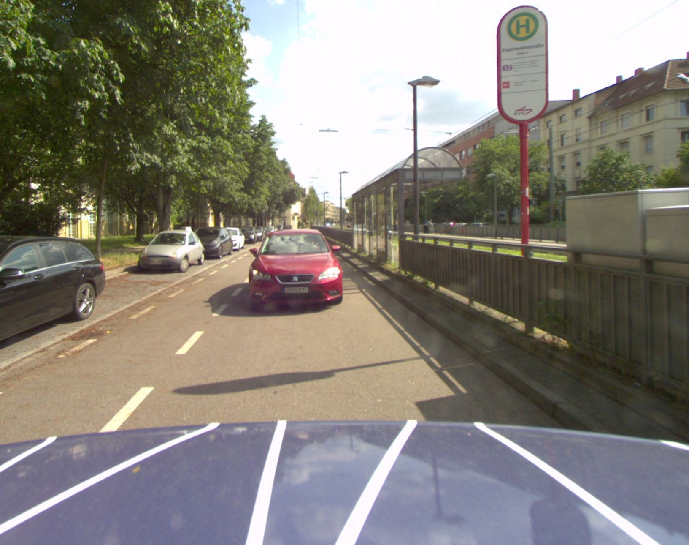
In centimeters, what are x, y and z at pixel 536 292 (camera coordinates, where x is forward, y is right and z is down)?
(446, 193, 18)

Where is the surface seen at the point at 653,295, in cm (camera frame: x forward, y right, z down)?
(311, 209, 13)

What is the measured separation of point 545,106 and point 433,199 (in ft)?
240

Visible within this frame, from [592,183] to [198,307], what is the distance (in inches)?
1242

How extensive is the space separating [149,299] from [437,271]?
648 cm

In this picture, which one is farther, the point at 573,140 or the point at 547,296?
the point at 573,140

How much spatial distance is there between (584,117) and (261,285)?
64.0 meters

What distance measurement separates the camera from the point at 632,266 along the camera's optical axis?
3.28m

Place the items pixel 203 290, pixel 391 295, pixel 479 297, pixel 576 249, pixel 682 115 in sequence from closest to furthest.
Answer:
pixel 576 249
pixel 479 297
pixel 391 295
pixel 203 290
pixel 682 115

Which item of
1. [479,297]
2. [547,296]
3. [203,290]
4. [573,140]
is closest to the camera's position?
[547,296]

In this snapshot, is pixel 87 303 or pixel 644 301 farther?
pixel 87 303

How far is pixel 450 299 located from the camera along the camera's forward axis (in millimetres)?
6710

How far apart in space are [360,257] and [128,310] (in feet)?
30.4

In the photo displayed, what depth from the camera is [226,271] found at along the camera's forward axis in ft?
45.5

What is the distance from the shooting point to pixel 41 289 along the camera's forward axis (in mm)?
4887

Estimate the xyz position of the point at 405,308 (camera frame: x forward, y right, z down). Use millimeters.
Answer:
(7247, 986, 606)

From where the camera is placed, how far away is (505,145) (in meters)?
52.2

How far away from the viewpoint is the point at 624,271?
3372 mm

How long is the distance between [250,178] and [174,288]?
27.8 m

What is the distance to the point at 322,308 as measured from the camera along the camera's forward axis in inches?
302

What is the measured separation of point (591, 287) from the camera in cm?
363

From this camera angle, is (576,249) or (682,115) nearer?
(576,249)

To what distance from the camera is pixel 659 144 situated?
155 ft
